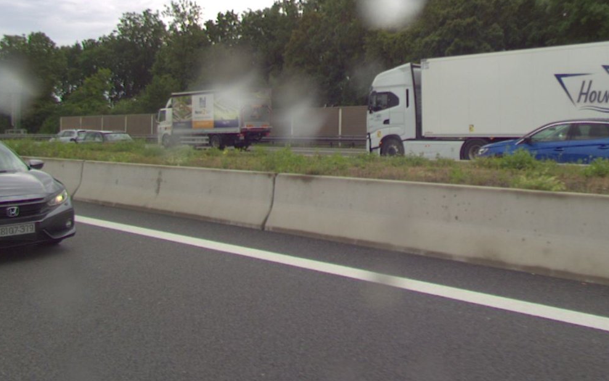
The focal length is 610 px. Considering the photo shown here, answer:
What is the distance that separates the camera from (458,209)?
6.84 meters

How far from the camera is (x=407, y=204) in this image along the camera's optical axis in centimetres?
738

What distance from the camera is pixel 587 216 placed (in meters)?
5.89

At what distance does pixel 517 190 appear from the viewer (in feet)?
21.0

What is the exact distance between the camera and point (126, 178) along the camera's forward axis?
12.0 metres

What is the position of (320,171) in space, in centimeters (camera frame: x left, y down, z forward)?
(-29, -32, 1034)

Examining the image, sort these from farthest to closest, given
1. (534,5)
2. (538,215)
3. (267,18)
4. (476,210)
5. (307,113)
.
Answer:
(267,18) > (307,113) > (534,5) > (476,210) > (538,215)

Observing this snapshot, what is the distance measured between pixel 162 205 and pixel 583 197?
717cm

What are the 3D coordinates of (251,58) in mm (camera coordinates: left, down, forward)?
(6186, -14997, 71262)

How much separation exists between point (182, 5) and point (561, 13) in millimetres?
46209

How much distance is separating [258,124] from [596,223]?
3214cm

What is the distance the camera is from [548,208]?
612 cm

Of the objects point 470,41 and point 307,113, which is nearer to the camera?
point 470,41

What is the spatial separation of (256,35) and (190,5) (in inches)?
371

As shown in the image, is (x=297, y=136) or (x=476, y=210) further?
(x=297, y=136)

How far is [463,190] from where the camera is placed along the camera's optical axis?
685 centimetres

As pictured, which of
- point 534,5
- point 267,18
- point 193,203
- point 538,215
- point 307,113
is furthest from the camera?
point 267,18

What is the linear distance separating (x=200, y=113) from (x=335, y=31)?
15.6 m

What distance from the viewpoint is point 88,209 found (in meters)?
12.0

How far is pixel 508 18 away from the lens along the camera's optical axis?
38.0m

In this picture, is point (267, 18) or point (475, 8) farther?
point (267, 18)

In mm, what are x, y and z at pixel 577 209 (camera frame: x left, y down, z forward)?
(-2674, 183, 5931)

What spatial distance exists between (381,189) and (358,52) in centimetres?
3995
